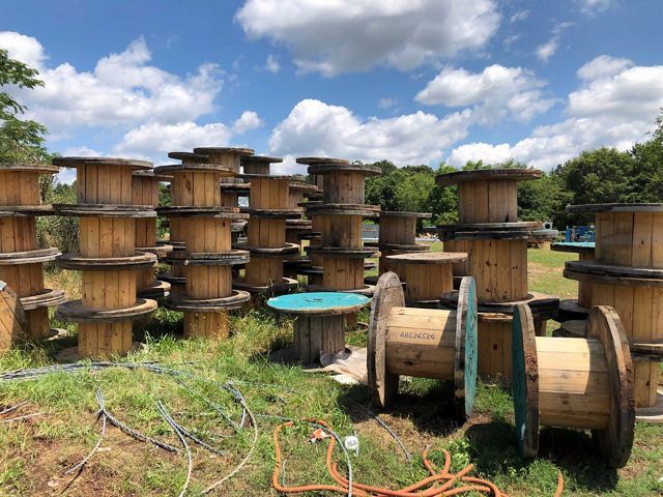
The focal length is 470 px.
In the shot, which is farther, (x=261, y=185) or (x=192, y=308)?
(x=261, y=185)

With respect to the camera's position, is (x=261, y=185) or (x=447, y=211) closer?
(x=261, y=185)

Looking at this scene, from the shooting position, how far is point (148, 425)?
396 cm

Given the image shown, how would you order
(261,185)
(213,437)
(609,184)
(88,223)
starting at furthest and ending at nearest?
(609,184)
(261,185)
(88,223)
(213,437)

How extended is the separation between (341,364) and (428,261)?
178 centimetres

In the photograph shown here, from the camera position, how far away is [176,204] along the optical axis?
276 inches

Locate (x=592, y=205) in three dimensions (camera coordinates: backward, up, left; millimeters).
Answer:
(-4645, 425, -2574)

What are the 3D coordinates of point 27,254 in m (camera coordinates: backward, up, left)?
(-6.28, -0.08, 4.06)

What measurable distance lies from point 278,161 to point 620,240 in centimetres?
681

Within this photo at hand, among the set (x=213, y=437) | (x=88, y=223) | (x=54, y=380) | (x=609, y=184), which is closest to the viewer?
(x=213, y=437)

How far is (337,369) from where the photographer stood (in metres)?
5.60

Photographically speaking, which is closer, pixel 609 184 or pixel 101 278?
pixel 101 278

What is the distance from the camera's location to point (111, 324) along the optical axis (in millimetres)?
6094

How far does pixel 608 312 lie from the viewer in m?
3.65

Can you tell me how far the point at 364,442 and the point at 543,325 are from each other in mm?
2960

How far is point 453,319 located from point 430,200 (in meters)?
34.5

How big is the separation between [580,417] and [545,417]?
0.25m

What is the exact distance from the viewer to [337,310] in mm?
5508

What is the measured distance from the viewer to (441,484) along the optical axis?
3369 mm

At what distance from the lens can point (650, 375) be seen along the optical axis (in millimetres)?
4582

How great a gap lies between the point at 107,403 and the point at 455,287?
5909 millimetres

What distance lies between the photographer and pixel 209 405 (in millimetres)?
4281

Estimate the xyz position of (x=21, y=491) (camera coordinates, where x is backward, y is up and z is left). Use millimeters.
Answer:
(-3131, -1618, 2066)
